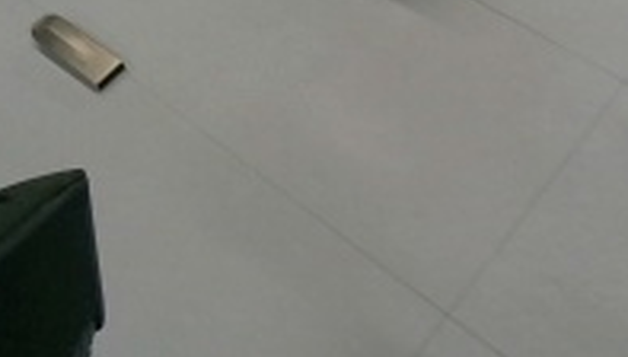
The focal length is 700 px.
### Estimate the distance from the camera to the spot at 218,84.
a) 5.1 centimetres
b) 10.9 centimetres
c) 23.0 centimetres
c) 23.0 centimetres

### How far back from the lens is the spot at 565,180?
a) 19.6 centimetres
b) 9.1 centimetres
a) 19.6 centimetres

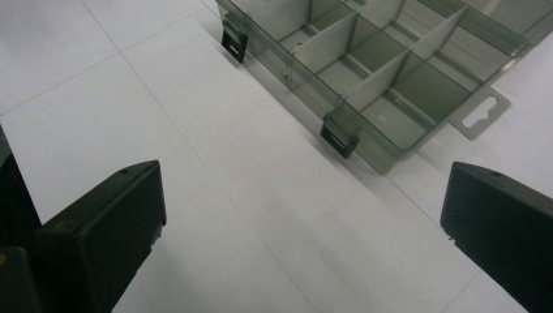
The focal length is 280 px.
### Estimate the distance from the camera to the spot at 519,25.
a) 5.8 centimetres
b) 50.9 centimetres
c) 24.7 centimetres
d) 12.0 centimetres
c) 24.7 centimetres

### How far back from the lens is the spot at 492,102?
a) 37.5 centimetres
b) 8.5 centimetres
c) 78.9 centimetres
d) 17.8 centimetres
d) 17.8 centimetres

